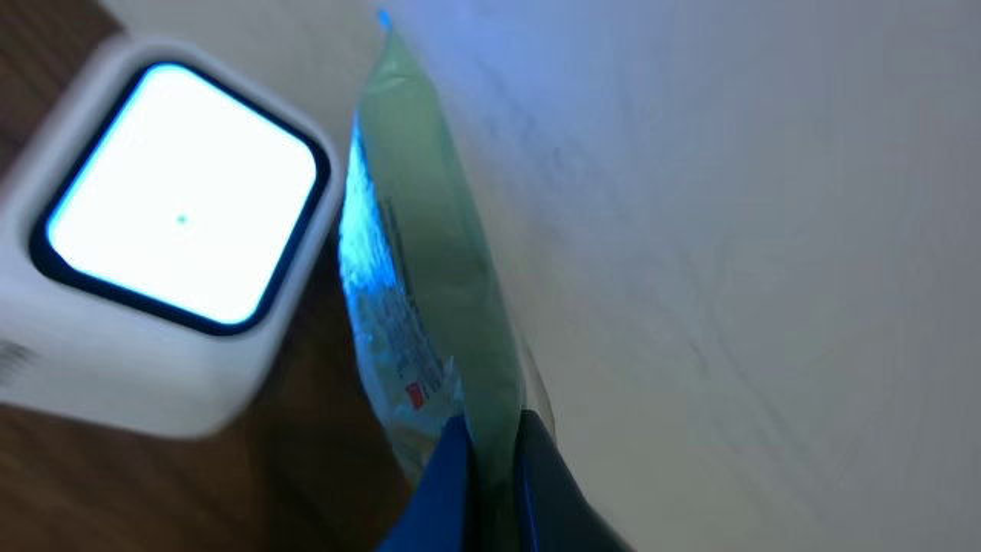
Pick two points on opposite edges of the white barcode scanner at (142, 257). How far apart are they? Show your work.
Actual size ~ 12.6 cm
Edge pixels: (74, 416), (226, 66)
Size in pixels = sqrt((226 - 74)**2 + (416 - 66)**2) = 382 px
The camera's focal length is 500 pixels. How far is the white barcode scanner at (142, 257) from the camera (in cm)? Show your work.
Distance = focal length * actual size / size in pixels = 500 * 12.6 / 382 = 16.5 cm
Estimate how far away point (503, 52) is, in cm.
19.2
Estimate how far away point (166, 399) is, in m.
0.157
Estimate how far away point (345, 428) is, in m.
0.252
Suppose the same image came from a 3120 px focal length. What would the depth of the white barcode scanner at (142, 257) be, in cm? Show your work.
Distance = focal length * actual size / size in pixels = 3120 * 12.6 / 382 = 102.9 cm
